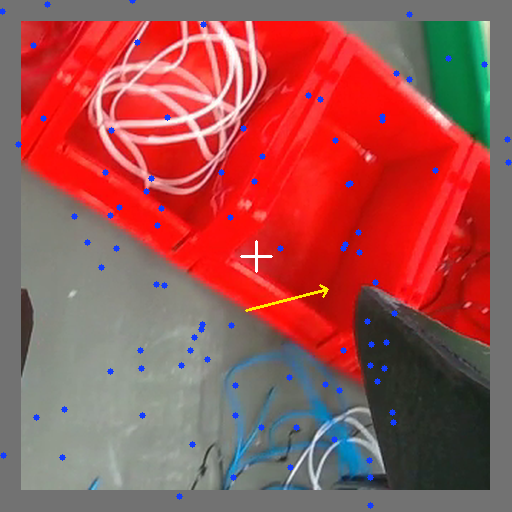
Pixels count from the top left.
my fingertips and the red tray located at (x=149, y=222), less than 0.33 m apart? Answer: yep
